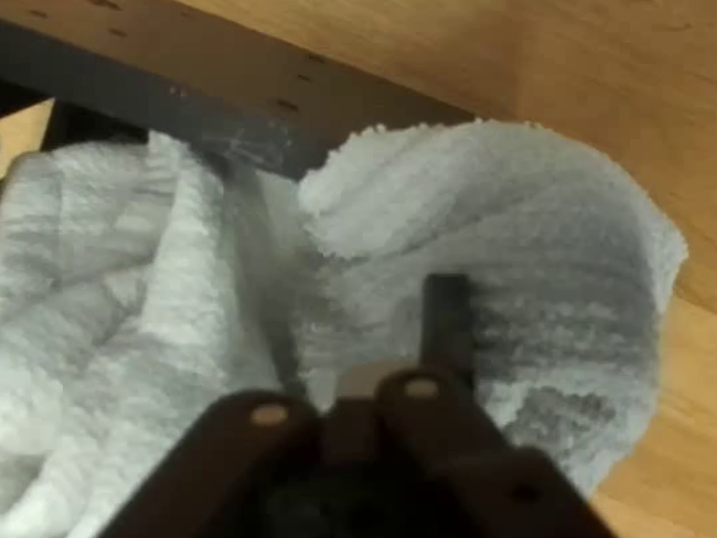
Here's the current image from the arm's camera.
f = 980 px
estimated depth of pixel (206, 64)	213 mm
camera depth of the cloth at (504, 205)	173 mm
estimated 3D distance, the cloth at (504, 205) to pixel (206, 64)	78 mm
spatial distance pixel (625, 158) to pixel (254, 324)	172 mm
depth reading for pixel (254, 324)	188 mm
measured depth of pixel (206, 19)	286 mm
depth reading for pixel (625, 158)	315 mm
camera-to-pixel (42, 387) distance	178 mm
